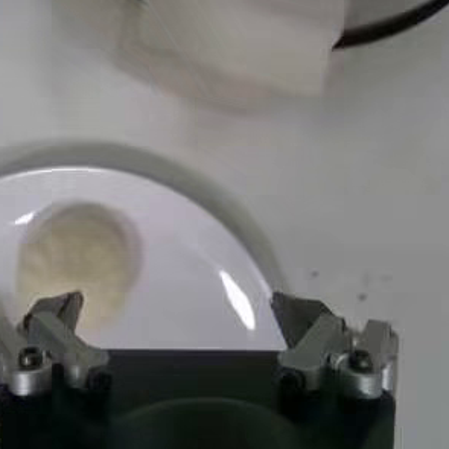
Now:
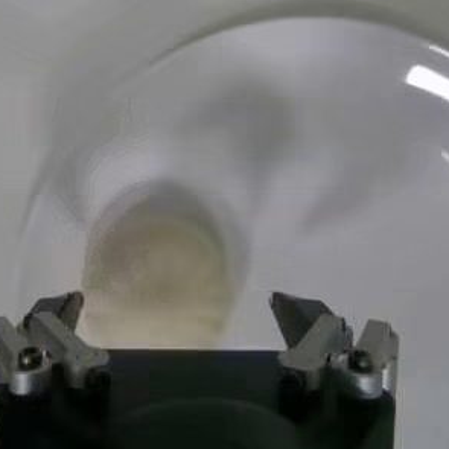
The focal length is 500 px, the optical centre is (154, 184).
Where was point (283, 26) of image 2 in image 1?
[64, 170]
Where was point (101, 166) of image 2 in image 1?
out of view
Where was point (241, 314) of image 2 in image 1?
hidden
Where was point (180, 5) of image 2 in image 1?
out of view
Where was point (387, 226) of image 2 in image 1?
[142, 319]
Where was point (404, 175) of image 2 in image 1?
[155, 281]
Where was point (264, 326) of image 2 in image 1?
hidden
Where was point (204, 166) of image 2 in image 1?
[2, 271]
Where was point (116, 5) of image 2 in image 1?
out of view
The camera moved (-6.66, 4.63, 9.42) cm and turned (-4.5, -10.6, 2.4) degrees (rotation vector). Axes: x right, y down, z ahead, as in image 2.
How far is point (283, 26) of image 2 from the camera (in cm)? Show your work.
Same point in image 1: (64, 170)
Lens distortion: small
With the camera's turn undone = (64, 170) rotated by (4.5, 10.6, -2.4) degrees = (156, 133)
Shift in x = 156 - 283 = -127 px
Pixels from centre = 156 - 154 = 2 px
Depth = (focal length · move right - pixels from centre · move ahead) / shift = (500 · (-6.66) - 2 · 9.42) / (-127) = (-3330 - 18.84) / (-127) = -3348.84 / (-127) = 26.4 cm
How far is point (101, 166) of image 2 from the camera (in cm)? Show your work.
Same point in image 1: out of view, so can't triangulate
Estimated depth ≈ 26.9 cm
